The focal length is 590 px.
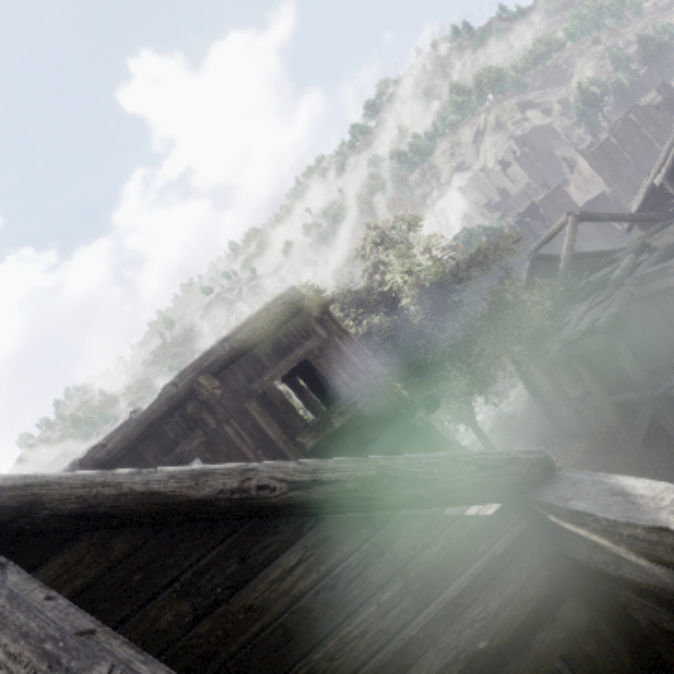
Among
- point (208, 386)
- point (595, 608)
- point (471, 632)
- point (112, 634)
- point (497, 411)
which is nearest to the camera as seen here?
point (112, 634)

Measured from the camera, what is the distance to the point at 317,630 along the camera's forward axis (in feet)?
15.2

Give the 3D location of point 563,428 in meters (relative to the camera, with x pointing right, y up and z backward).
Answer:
(11.16, -4.49, -29.44)

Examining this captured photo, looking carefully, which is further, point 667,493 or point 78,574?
point 78,574

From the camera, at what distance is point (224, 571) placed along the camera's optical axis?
4607 mm

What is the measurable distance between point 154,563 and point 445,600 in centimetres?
231

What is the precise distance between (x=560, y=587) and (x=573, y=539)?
0.67m

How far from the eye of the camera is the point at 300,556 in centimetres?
472

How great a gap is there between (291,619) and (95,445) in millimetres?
5589

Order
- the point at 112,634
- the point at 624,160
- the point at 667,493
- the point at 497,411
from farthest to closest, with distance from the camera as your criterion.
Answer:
the point at 624,160, the point at 497,411, the point at 667,493, the point at 112,634

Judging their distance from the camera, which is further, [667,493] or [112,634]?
[667,493]

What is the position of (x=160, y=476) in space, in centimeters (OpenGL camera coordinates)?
(-135, -106, -455)

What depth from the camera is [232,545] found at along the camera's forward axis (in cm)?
465

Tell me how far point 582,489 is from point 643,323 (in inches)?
760

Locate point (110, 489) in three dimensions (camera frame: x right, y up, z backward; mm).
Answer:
(-1687, -1130, -4421)

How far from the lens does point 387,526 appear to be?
4.88 m

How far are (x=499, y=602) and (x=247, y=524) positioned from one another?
7.19 ft

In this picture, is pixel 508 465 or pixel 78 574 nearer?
pixel 78 574

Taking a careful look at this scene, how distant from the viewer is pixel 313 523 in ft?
15.7

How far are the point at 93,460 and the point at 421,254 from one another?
1470 centimetres

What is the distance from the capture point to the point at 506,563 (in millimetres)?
5115

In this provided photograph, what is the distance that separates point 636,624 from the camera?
17.5 feet

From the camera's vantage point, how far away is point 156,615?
4.47 meters
